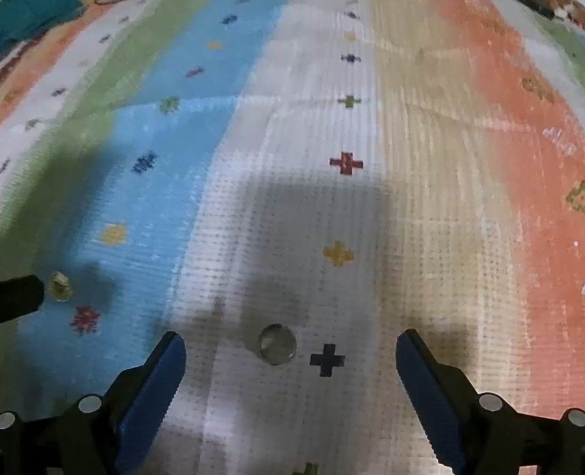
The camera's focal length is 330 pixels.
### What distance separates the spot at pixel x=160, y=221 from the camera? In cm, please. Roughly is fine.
19

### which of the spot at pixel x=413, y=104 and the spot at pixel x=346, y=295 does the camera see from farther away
spot at pixel x=413, y=104

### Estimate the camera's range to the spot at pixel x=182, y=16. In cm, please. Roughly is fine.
35

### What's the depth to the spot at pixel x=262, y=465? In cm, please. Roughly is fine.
12

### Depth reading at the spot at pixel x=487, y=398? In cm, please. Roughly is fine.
7

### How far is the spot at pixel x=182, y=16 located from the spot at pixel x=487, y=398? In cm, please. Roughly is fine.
47

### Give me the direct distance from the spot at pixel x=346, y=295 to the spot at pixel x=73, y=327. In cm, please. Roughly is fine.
16

